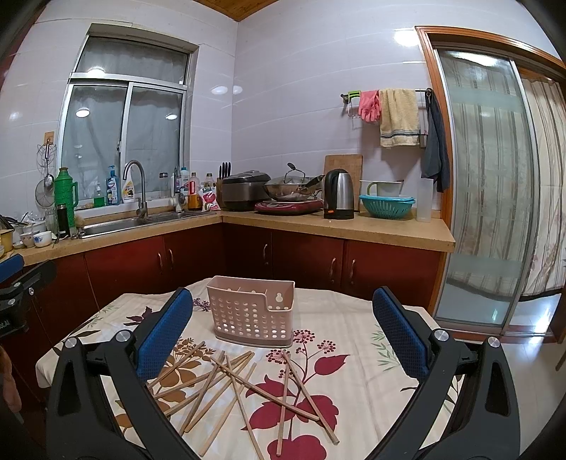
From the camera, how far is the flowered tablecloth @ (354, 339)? Roughly 449 mm.
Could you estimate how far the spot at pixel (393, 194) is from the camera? It's about 1001 mm away.
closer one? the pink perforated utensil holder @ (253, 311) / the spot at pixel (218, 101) The pink perforated utensil holder @ (253, 311) is the nearer one.
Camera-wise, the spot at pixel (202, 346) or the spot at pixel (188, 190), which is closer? The closer one is the spot at pixel (202, 346).
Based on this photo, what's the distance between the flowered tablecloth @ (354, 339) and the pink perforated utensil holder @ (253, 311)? About 248 mm, straight-line.
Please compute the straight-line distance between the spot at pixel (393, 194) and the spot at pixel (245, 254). That's roughly 833 mm.
